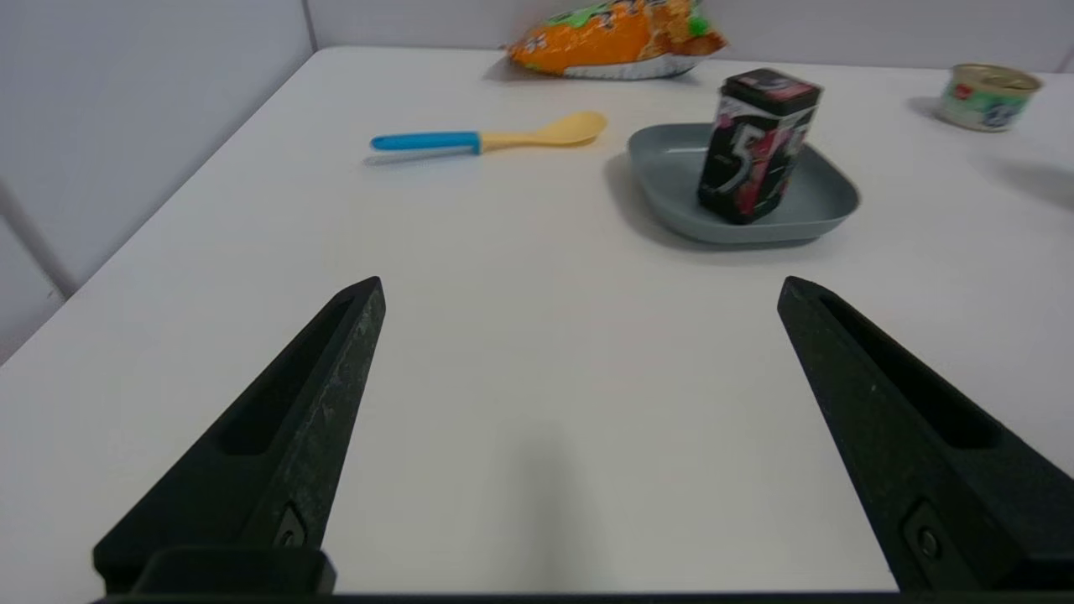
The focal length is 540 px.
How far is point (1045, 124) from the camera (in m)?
0.48
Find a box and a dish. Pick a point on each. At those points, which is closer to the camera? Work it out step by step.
Box: at (757, 144), depth ≈ 29.9 cm
Dish: at (671, 160), depth ≈ 39.2 cm
Compare the depths: 29.9 < 39.2
Answer: box
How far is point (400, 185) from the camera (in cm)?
36.5
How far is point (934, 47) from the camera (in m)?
0.57
